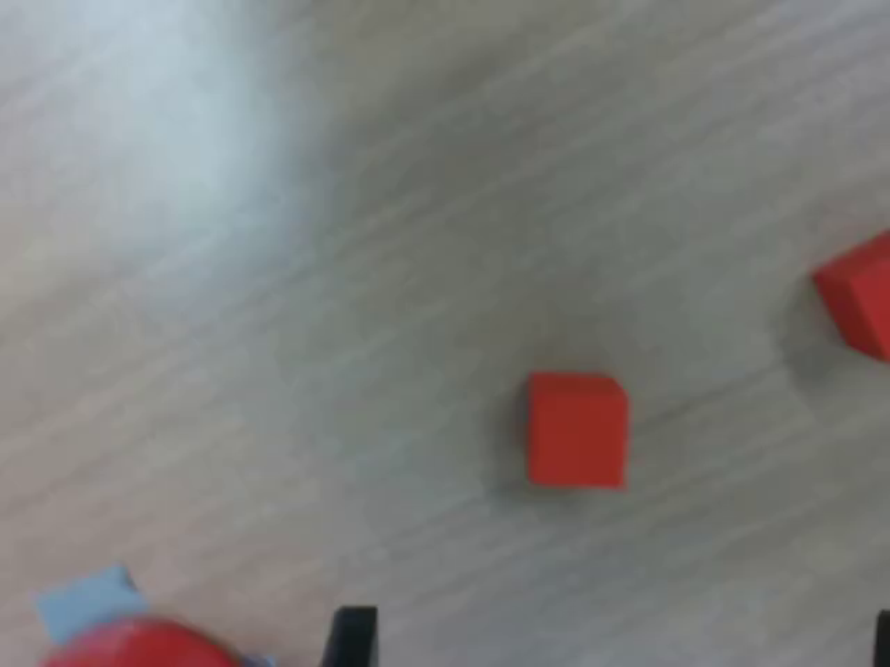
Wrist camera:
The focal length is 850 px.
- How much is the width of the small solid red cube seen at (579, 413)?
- From the image, the width of the small solid red cube seen at (579, 413) is estimated at 2.6 centimetres.
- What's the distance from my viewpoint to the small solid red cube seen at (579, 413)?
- In camera coordinates, the small solid red cube seen at (579, 413) has a depth of 22.3 centimetres.
